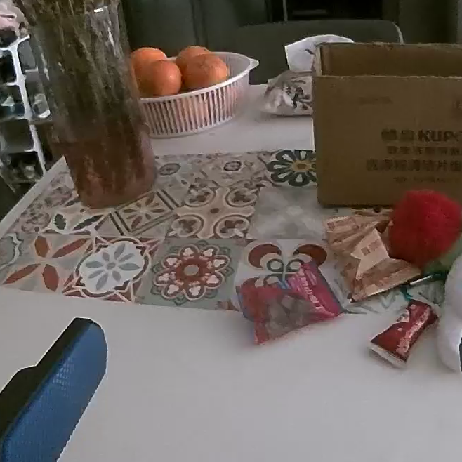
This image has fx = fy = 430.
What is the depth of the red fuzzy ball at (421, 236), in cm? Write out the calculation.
Real span ≈ 6.8 cm
Edges: (411, 263), (438, 192)
Span in pixels = sqrt((438 - 411)^2 + (263 - 192)^2) = 76 px
Depth = focal length * real span / span in pixels = 430 * 6.8 / 76 = 38.5 cm
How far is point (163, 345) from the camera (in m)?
0.345
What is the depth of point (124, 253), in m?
0.452
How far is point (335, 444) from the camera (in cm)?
26.1
